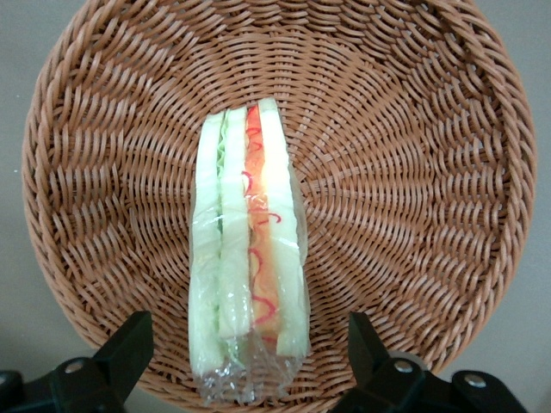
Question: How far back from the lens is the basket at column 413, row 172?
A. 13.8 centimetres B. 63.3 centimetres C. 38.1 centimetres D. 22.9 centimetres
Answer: D

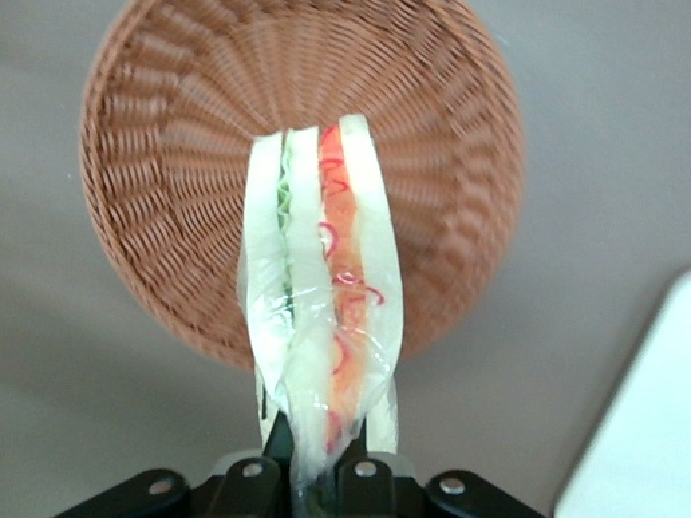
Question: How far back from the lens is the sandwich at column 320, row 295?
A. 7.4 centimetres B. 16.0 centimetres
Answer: B

